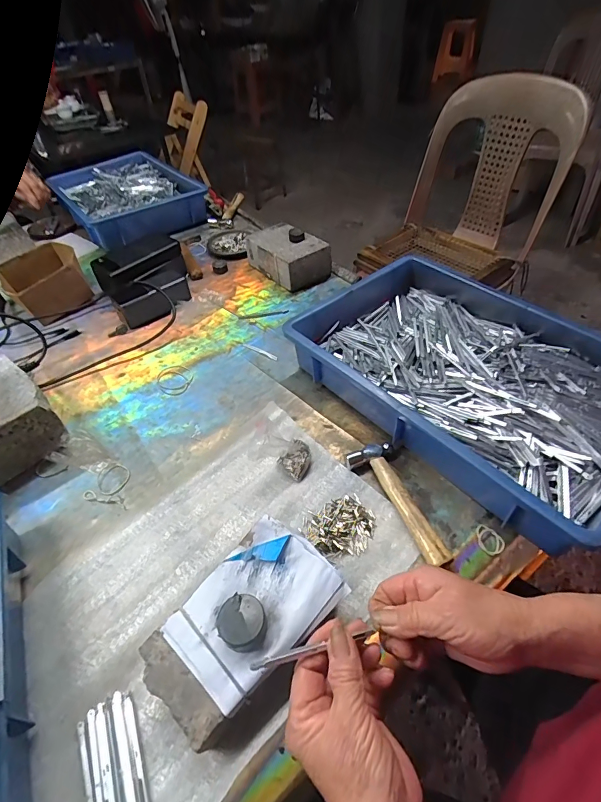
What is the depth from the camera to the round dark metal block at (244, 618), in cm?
32.9
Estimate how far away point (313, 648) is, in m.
0.276
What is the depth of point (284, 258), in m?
0.766
